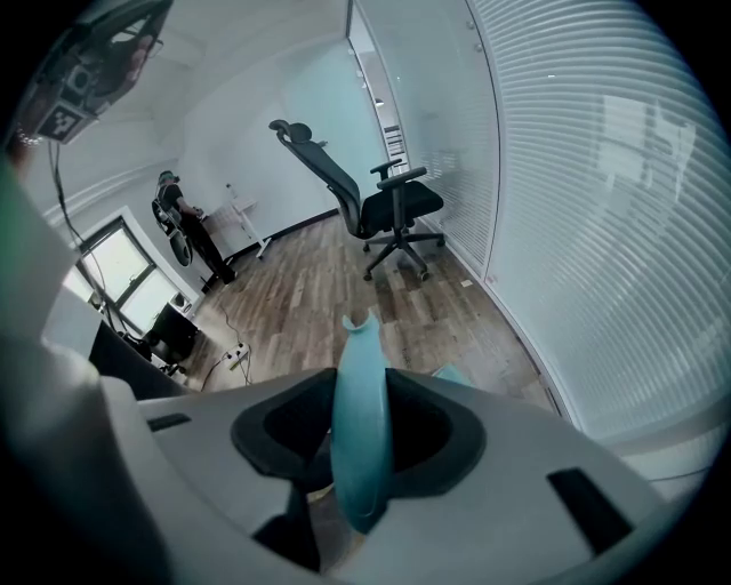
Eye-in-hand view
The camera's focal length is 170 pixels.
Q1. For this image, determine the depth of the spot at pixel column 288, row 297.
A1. Somewhere near 55.3in.

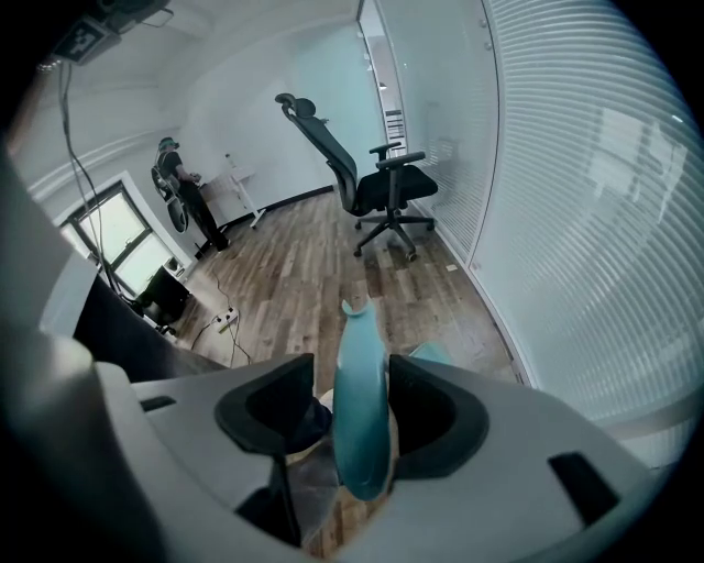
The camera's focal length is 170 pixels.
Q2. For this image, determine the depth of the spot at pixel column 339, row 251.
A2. Somewhere near 53.4in.

